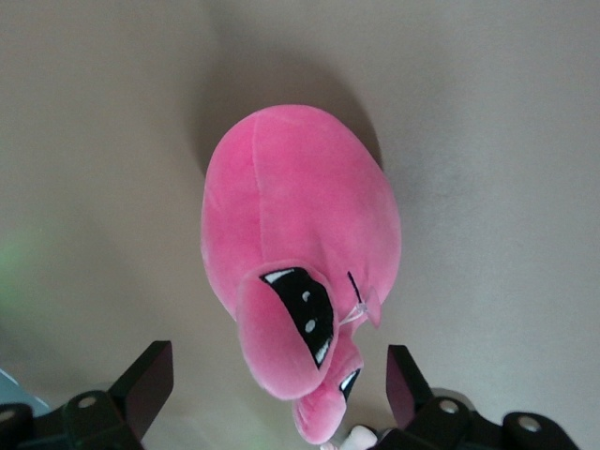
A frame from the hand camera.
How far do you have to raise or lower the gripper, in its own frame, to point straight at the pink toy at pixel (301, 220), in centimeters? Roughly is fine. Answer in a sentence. The up/down offset of the pink toy at pixel (301, 220) from the tool axis, in the end effector's frame, is 6 centimeters up.
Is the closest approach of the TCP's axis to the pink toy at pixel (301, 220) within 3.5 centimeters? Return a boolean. false
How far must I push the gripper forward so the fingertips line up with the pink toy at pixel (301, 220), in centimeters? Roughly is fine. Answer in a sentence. The fingertips would draw even with the pink toy at pixel (301, 220) after a forward move of 3 centimeters.
